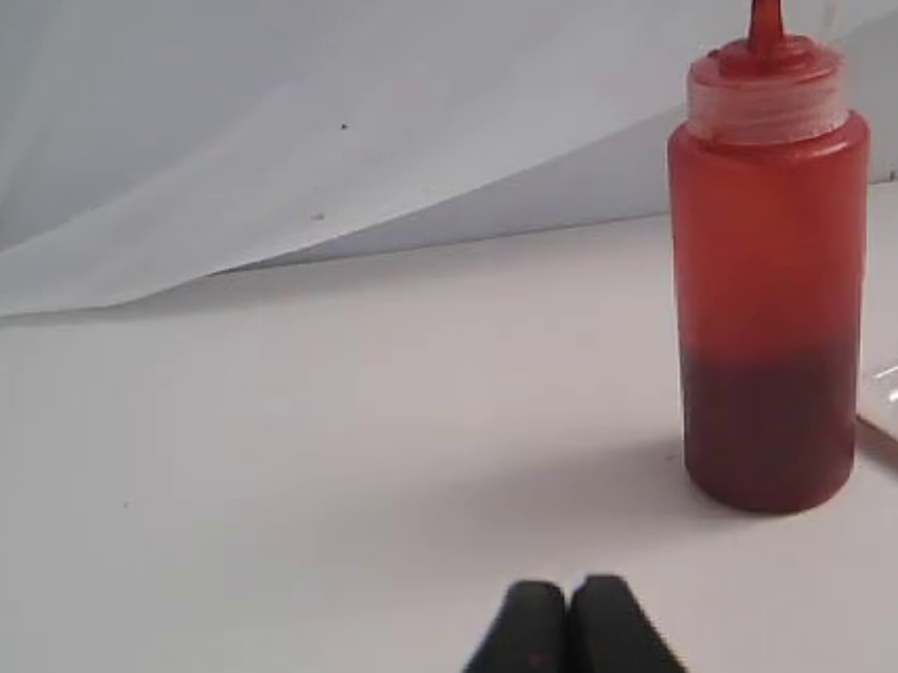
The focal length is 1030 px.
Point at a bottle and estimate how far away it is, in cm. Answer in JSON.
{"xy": [768, 300], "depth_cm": 36.4}
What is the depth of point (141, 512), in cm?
46.5
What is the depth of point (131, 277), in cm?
64.0
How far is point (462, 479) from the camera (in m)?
0.459
